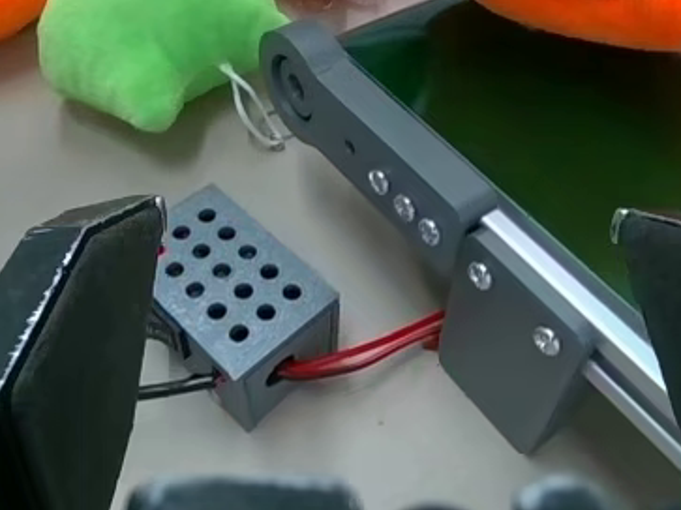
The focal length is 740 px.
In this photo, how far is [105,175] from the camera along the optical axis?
27.2 cm

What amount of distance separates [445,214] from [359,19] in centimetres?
17.0

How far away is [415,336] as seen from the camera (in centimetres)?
22.8

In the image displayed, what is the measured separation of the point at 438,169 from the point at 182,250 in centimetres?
7.9

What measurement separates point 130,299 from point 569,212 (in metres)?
0.13

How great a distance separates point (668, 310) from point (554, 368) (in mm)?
93

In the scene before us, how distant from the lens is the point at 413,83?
0.21 metres

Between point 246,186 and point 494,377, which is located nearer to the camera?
point 494,377

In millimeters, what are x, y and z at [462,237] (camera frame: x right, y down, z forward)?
(31, -5, 187)

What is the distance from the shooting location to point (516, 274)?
0.578 feet

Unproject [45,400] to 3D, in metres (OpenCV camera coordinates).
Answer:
(-0.025, 0.012, 0.063)

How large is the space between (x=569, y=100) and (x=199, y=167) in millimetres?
136

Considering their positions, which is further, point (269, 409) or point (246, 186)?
point (246, 186)

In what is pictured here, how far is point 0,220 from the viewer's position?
259 millimetres

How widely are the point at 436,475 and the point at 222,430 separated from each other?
0.06m

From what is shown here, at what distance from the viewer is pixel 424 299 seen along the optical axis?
0.802ft

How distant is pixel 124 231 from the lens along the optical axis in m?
0.08

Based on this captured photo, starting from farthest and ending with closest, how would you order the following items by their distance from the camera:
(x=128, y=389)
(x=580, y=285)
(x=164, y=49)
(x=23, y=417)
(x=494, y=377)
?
(x=164, y=49)
(x=494, y=377)
(x=580, y=285)
(x=128, y=389)
(x=23, y=417)

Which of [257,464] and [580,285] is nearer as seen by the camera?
[580,285]

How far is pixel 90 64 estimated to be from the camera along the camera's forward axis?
0.852 ft

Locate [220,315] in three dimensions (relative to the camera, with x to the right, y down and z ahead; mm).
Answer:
(-34, 17, 212)

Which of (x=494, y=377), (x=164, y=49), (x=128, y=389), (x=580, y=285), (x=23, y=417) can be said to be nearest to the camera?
(x=23, y=417)

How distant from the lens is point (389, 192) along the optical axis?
7.99 inches
